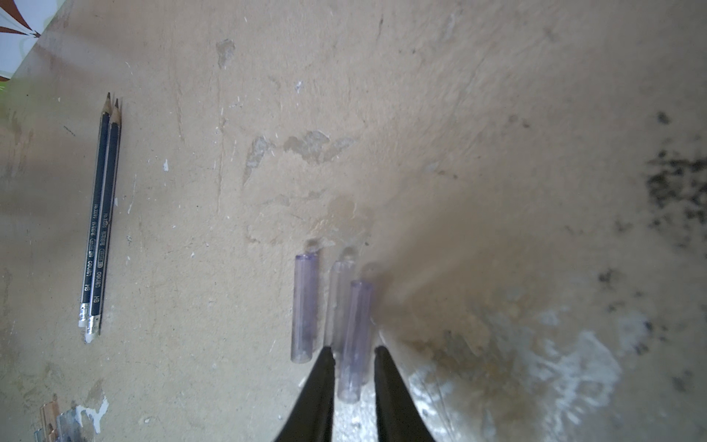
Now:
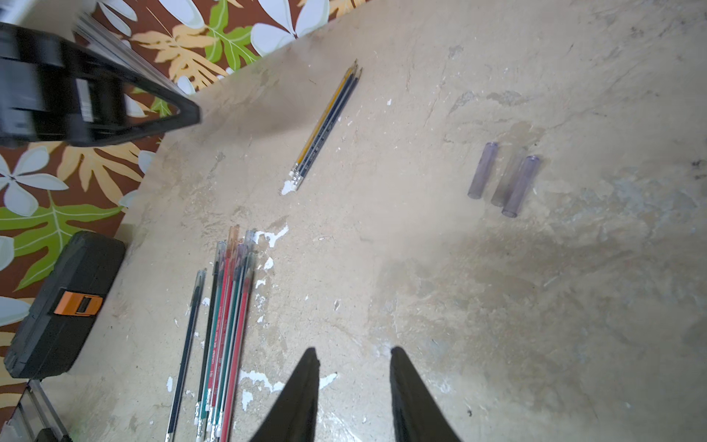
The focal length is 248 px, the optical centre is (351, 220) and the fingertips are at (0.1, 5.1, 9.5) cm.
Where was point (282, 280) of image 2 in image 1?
out of view
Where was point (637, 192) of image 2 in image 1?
[524, 339]
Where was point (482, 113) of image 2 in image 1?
[285, 181]
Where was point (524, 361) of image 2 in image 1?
out of view
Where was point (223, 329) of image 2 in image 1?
out of view
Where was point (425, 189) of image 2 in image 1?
[244, 335]
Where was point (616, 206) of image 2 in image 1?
[499, 369]
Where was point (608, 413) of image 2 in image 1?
out of view
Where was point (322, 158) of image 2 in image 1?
[114, 277]
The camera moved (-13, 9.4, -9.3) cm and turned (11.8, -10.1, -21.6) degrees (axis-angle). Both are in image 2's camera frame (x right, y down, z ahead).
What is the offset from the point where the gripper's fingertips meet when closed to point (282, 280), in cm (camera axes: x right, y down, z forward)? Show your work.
Same point in image 1: out of view, so can't triangulate
Depth by eye ≈ 28.1 cm
Right of the camera ≈ -7.9 cm
Down from the camera ≈ 6.3 cm
Offset = (right, down, depth) - fingertips = (-7.9, 6.3, 28.1) - (0.1, 5.1, 9.5) = (-8.0, 1.2, 18.6) cm
Would closing now pinch that exact spot? no
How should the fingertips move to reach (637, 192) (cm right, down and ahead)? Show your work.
Same point in image 1: (524, 339)
Lens distortion: small
Corrected for the turn = (524, 339) rotated by (-11.8, 10.1, 21.6) degrees = (548, 525)
Parallax in y = 525 - 192 = 333 px
Pixels from centre = 525 - 220 = 305 px
Depth = (focal length × move down - pixels from centre × move ahead) / parallax = (248 × 9.4 - 305 × (-9.3)) / 333 = (2331.2 - (-2836.5)) / 333 = 5167.7 / 333 = 15.5 cm
Right of the camera ≈ 17.9 cm
Down from the camera ≈ -1.6 cm
Offset = (right, down, depth) - fingertips = (17.9, -1.6, 15.5) - (0.1, 5.1, 9.5) = (17.8, -6.7, 6.0) cm
Would closing now pinch that exact spot? no
